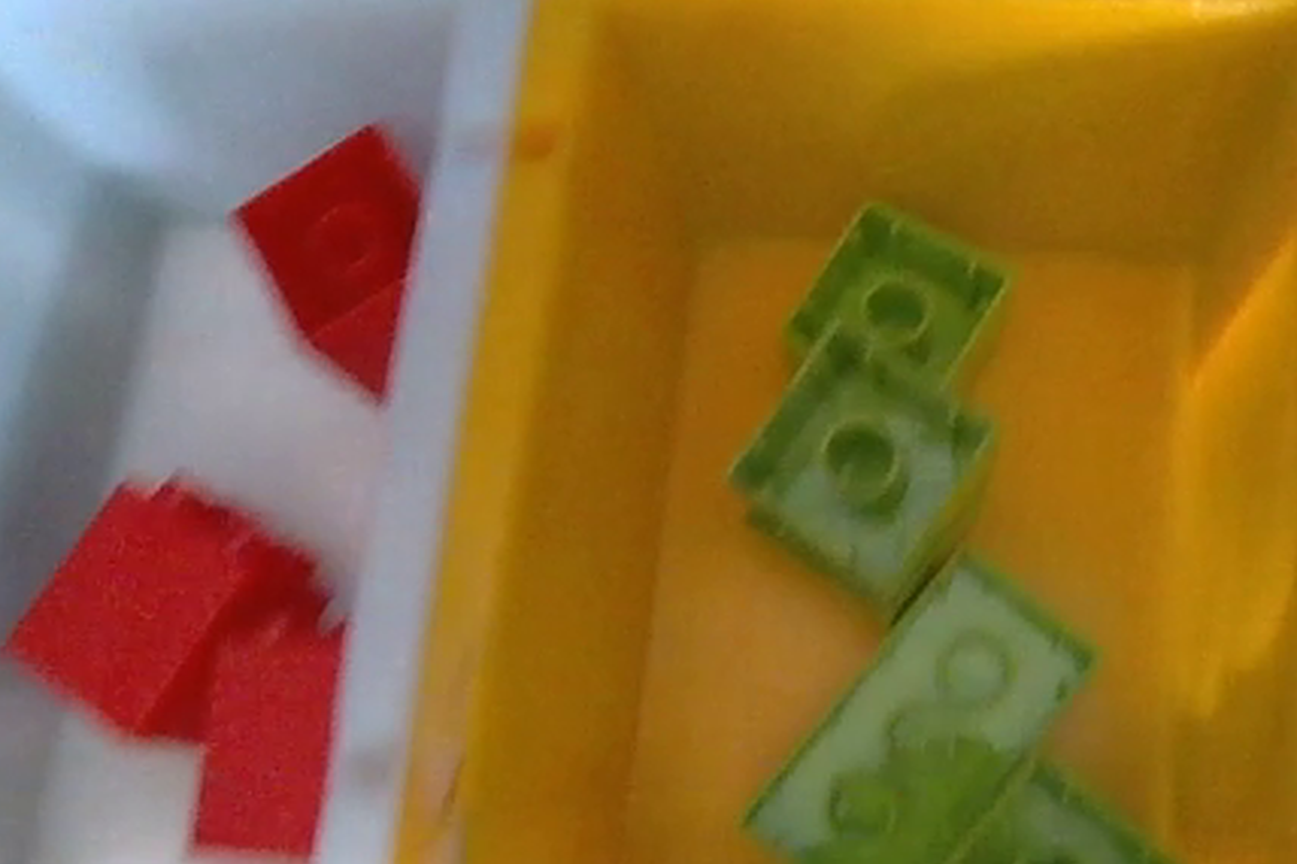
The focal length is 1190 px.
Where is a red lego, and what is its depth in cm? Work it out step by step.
Pixel: (171, 571)
Edges: (101, 713), (245, 514)
Span in the image = sqrt((245 - 101)^2 + (713 - 514)^2) = 246 px
Physical span ≈ 4.2 cm
Depth = focal length * physical span / span in the image = 1190 * 4.2 / 246 = 20.3 cm
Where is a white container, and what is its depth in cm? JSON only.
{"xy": [50, 110], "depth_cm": 21.8}
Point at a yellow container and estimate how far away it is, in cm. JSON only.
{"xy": [1150, 125], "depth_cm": 18.6}
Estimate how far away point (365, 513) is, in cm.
24.1
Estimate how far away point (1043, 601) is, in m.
0.22
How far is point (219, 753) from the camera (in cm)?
20.1
